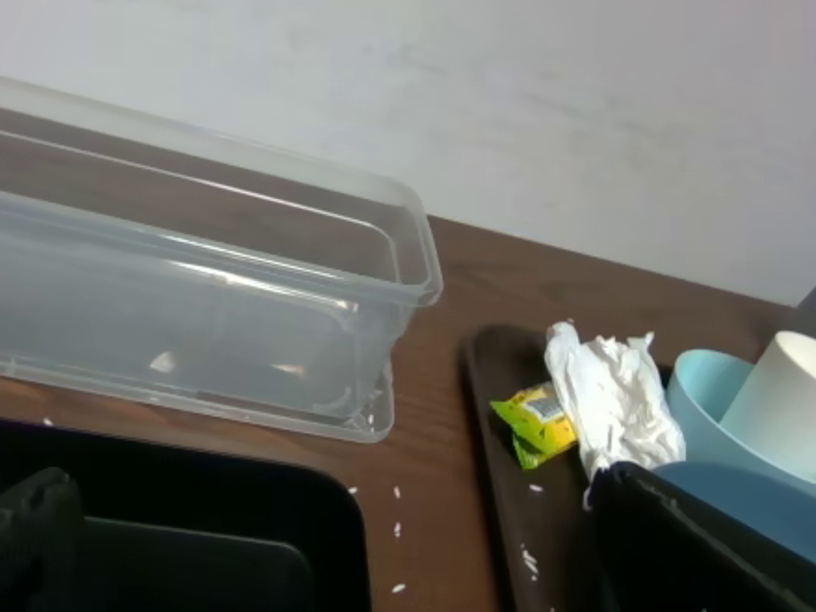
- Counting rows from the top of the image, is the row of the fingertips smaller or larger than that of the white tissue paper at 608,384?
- larger
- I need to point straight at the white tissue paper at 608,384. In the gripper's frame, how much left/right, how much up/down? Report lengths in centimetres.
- right 16.7 cm; down 14.2 cm
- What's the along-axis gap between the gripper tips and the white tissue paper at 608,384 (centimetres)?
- 23.0 cm
